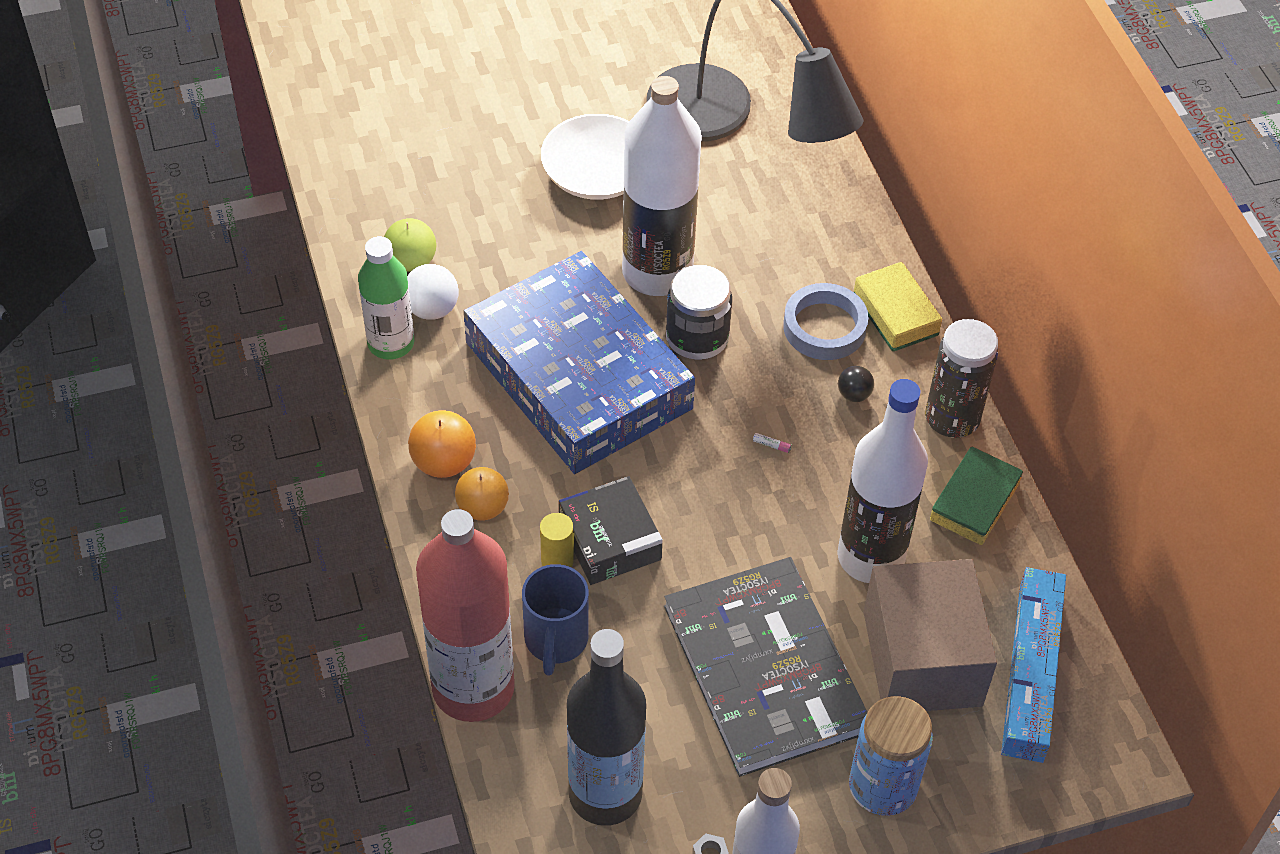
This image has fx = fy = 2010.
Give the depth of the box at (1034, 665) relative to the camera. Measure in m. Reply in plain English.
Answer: I'd say 2.12m.
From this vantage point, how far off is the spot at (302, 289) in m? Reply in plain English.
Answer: Maybe 3.68m.
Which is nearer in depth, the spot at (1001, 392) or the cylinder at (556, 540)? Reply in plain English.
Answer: The closer one is the cylinder at (556, 540).
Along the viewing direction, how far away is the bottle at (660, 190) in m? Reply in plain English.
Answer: That's 2.31m.
